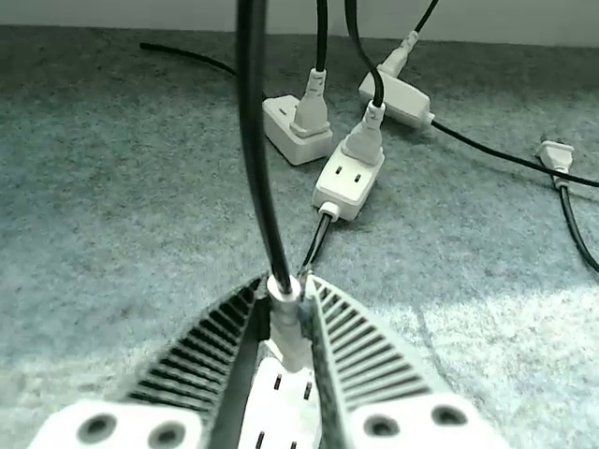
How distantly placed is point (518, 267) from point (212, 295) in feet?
0.563

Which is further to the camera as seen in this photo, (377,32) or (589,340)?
(377,32)

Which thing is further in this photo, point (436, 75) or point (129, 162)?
point (436, 75)

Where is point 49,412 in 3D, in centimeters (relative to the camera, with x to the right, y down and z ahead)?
(-9.5, 7.2, 16.0)

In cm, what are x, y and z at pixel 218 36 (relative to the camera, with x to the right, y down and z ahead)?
(-6.9, -16.0, 35.9)

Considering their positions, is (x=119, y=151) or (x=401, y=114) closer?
(x=119, y=151)

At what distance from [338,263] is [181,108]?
0.158m

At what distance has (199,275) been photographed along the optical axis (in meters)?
0.208

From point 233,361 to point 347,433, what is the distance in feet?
0.104

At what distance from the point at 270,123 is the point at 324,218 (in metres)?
0.080

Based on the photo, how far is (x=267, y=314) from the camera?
12.0 cm

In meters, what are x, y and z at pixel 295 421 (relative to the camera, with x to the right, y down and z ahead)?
(-0.002, 0.078, 0.168)

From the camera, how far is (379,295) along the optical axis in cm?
21.6

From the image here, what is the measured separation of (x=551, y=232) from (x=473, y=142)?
79mm

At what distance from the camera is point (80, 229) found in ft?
0.705

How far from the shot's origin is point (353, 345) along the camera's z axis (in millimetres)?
92

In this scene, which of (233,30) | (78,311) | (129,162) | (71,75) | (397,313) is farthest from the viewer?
(233,30)

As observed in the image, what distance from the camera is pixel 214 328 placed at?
0.101 m

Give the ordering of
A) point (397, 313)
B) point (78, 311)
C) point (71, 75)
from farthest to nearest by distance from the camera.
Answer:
point (71, 75), point (397, 313), point (78, 311)

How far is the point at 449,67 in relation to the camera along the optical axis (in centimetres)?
38.4

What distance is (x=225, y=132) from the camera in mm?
281

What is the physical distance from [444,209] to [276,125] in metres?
0.118

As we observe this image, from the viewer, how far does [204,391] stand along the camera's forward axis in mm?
82
